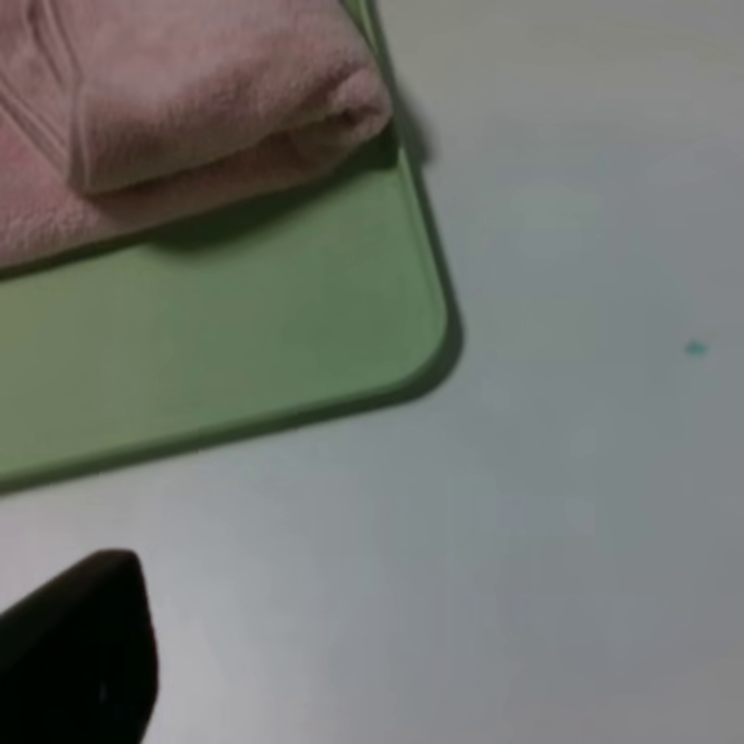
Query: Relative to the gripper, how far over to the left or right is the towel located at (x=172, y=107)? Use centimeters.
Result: 12.8 to the left
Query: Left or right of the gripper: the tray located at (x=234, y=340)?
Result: left
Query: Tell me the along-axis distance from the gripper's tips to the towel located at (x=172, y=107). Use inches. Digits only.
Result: 10.7
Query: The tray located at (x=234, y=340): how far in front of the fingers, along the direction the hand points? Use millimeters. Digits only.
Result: 257
